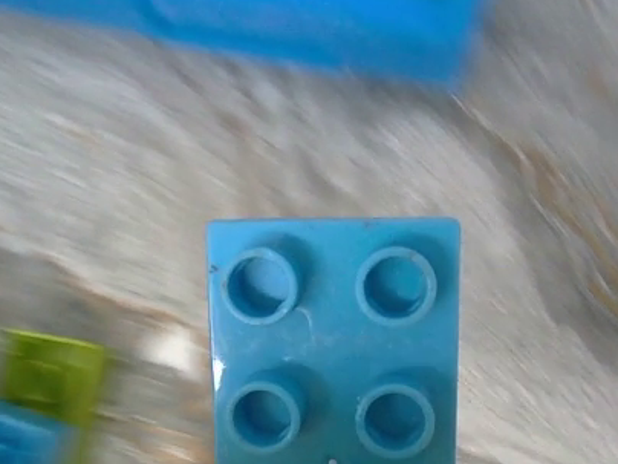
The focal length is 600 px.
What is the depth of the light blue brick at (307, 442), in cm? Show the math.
Real size ≈ 3.0 cm
Edge pixels: (216, 442), (455, 442)
Size in pixels = 455 - 216 = 239 px
Distance = focal length · real size / size in pixels = 600 · 3.0 / 239 = 7.5 cm
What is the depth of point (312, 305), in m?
0.075
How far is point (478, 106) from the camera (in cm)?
23.1
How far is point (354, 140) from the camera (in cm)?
23.2
